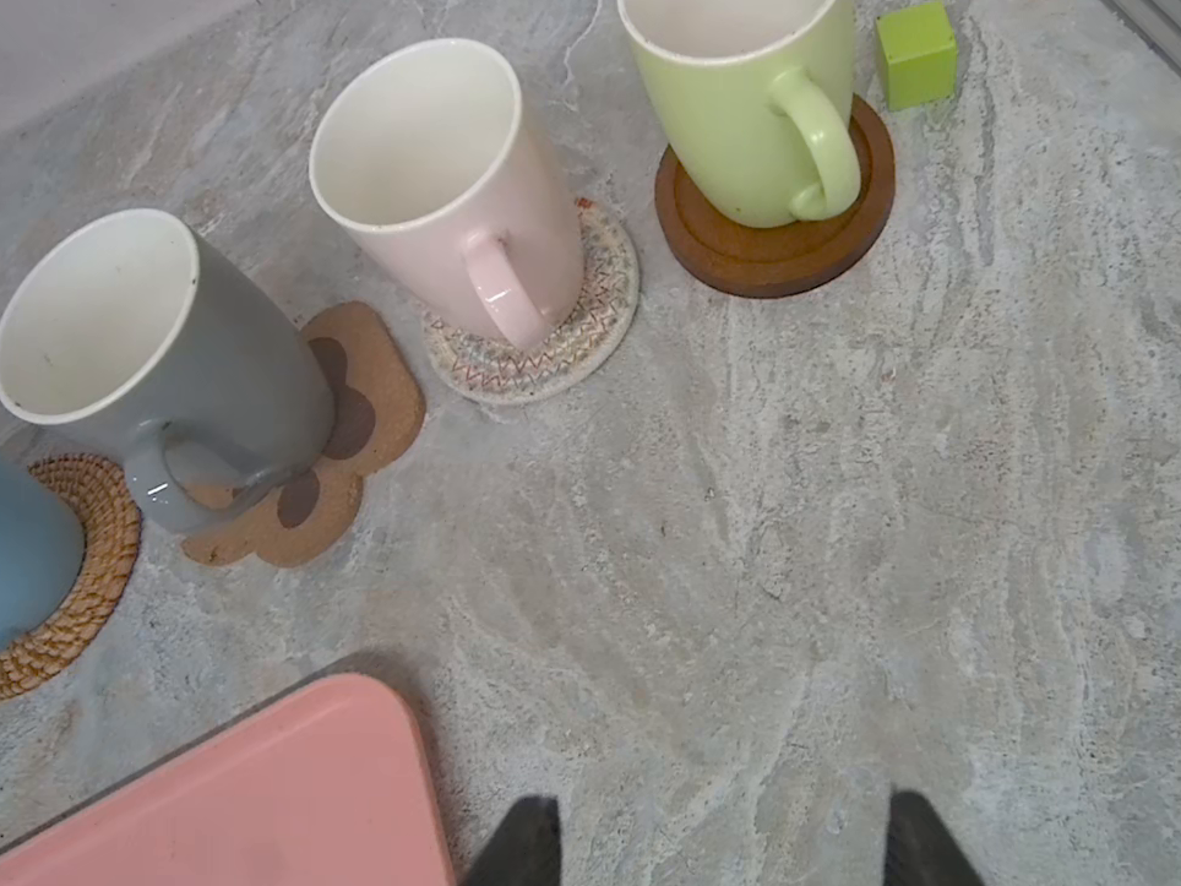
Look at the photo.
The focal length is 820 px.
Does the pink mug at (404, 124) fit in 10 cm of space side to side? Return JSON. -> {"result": true}
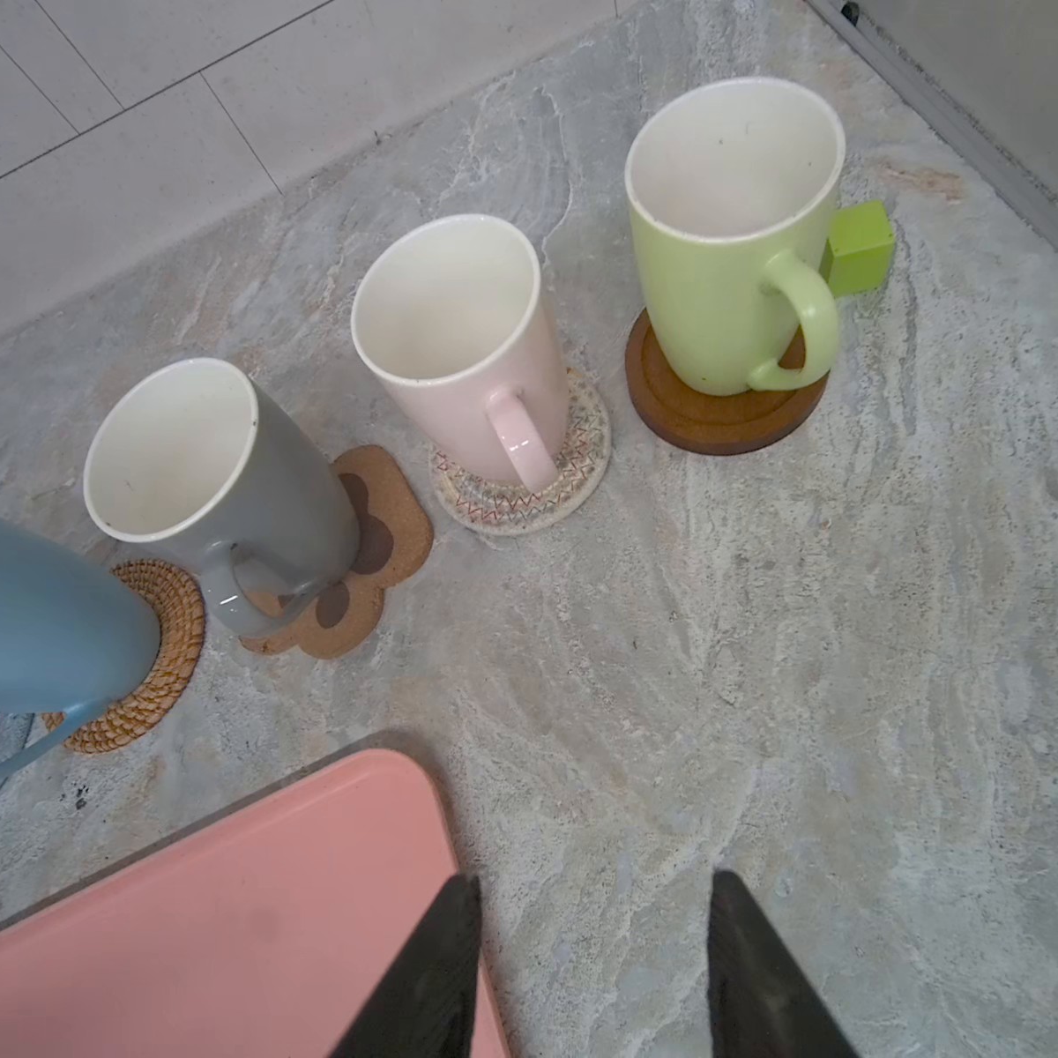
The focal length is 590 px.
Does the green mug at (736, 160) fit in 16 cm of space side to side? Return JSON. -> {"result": true}
